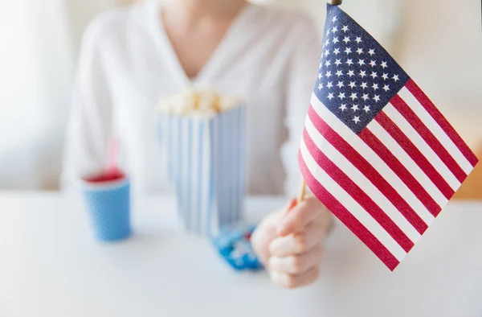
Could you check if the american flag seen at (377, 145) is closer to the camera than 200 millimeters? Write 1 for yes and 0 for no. 0
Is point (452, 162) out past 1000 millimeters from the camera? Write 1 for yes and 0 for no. 0
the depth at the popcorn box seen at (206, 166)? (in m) Looks like 0.841 meters.
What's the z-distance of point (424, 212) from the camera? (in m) Maybe 0.644 meters.
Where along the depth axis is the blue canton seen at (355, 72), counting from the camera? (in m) Looks like 0.608 meters.
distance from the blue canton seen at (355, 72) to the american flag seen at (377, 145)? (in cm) Estimated: 7.2 centimeters.
